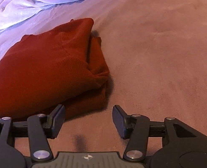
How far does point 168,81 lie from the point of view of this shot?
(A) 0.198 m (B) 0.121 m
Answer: (A)
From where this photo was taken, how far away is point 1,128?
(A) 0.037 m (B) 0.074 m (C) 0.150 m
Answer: (B)
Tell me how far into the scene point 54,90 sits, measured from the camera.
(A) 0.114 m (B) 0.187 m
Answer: (B)
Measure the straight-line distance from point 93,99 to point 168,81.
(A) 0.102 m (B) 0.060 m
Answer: (A)
